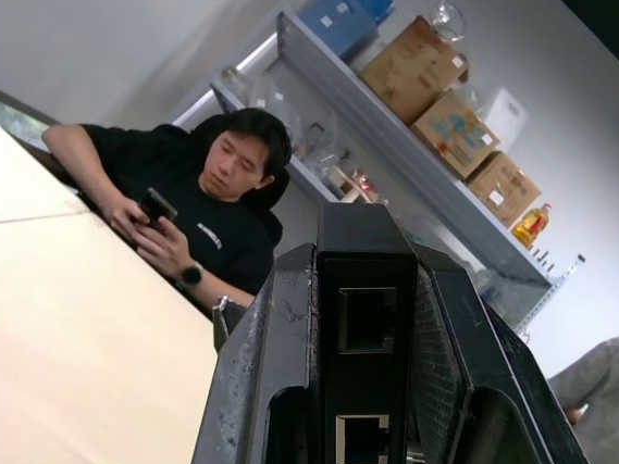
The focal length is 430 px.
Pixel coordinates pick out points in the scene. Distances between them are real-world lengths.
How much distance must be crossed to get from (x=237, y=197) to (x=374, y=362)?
1.04m

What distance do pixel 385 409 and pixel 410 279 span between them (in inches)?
1.07

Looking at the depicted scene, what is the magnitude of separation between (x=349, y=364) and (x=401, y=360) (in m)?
0.01

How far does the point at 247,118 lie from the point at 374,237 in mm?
961

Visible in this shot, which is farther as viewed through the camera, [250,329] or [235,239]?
[235,239]

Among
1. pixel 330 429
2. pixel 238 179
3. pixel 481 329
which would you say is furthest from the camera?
pixel 238 179

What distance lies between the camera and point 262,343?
0.217 ft

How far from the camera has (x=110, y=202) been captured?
0.89 m

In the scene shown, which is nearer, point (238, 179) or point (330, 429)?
point (330, 429)

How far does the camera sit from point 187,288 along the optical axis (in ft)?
2.90

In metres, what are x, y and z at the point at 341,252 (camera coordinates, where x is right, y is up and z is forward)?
(0.006, -0.004, 0.080)

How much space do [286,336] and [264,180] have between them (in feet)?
3.34

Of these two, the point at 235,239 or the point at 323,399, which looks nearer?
the point at 323,399

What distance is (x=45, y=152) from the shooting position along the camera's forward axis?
885 mm

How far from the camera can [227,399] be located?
6.1 cm

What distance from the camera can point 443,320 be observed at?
67 mm

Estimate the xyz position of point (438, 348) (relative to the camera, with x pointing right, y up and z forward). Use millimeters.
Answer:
(20, -18, 66)

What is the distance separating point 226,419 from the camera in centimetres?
5.8

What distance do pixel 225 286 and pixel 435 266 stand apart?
3.062ft

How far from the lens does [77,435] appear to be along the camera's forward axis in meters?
0.27

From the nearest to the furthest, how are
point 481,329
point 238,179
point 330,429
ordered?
point 481,329
point 330,429
point 238,179

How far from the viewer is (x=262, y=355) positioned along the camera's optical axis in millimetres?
63

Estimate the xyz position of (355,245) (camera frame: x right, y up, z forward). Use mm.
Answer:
(9, -3, 84)
